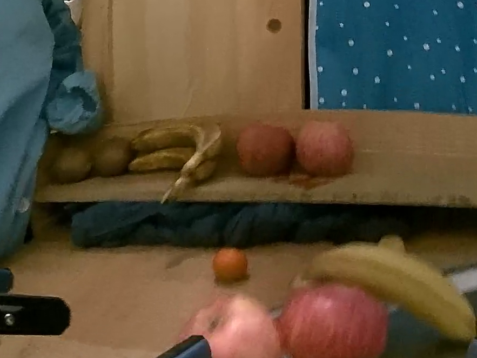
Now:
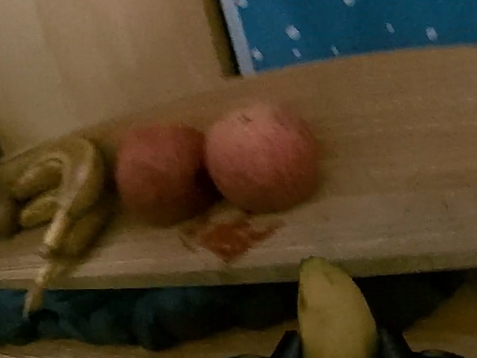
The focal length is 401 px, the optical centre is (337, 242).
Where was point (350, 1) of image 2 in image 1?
[377, 81]
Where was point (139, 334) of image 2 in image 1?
[226, 237]
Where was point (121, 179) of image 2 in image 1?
[244, 144]
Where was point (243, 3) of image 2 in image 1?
[321, 70]
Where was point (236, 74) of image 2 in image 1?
[307, 108]
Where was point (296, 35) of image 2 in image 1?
[345, 94]
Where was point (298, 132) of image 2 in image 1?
[348, 138]
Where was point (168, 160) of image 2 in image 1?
[276, 139]
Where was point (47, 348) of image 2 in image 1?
[138, 249]
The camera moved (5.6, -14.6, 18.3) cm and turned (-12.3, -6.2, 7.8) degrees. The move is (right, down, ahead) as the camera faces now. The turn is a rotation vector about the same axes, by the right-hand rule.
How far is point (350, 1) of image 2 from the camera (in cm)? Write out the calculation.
Match in image 1: (377, 81)
Lens distortion: too large to triangulate
Depth ≈ 22.6 cm
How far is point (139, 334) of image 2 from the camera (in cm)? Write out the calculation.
Match in image 1: (226, 237)
Lens distortion: too large to triangulate
Depth ≈ 23.7 cm
